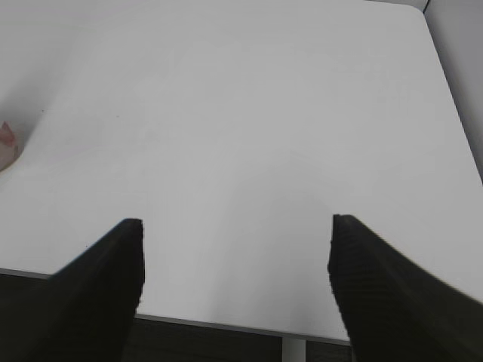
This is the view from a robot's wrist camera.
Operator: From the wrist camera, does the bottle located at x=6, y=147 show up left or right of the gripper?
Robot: Left.
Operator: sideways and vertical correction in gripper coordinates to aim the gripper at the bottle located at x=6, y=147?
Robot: Left by 24.4cm; down by 7.2cm.
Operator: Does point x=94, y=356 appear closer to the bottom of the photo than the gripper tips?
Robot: Yes.
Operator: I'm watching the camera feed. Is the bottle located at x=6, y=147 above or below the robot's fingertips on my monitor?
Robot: Above.
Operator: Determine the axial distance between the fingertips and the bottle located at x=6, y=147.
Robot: Roughly 27.8cm.
